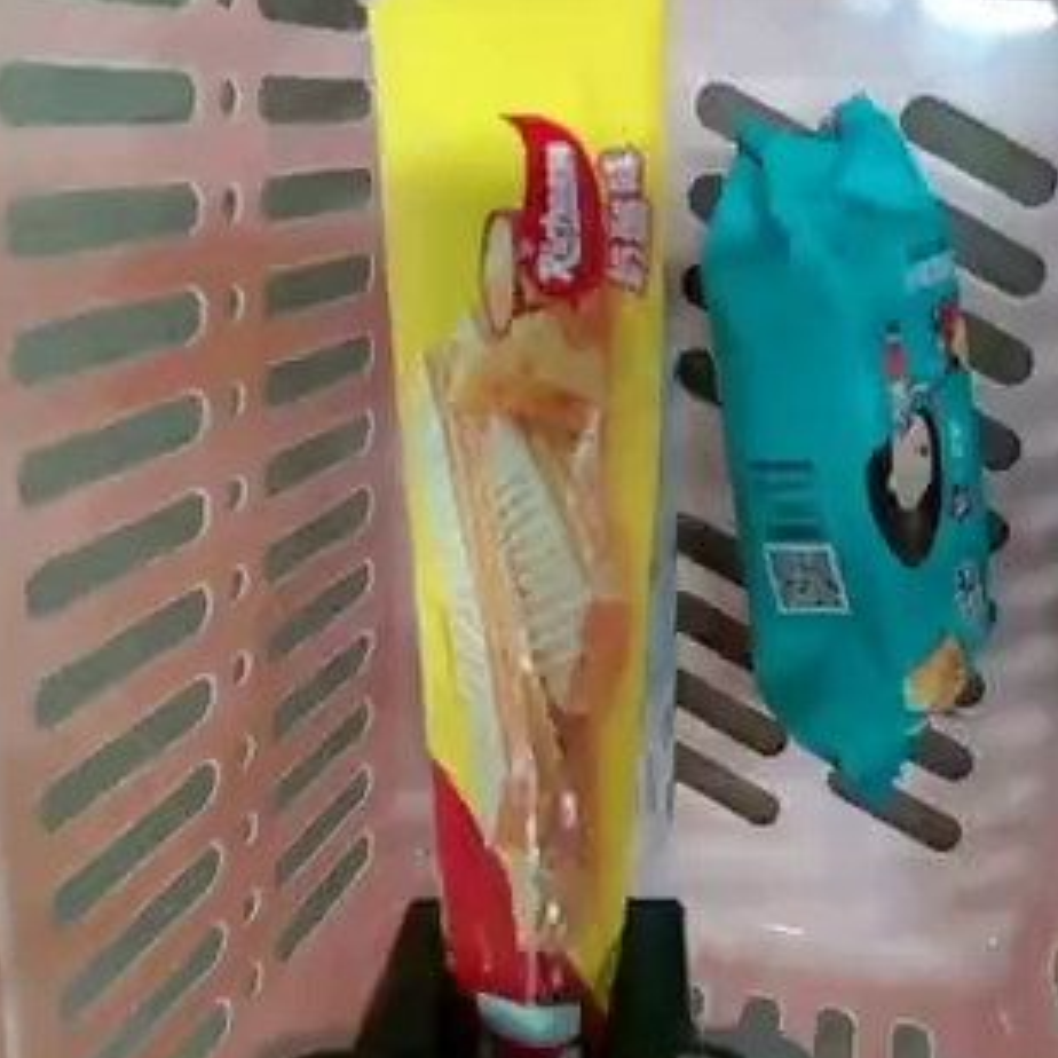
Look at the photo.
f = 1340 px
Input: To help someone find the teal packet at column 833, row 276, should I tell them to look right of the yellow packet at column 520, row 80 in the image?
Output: yes
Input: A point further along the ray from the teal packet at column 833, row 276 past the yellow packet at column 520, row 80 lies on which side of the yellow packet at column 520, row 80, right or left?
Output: left
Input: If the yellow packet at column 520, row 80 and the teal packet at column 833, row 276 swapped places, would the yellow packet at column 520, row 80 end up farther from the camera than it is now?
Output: yes
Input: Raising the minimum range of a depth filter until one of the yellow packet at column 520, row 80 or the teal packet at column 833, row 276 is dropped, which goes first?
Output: the yellow packet
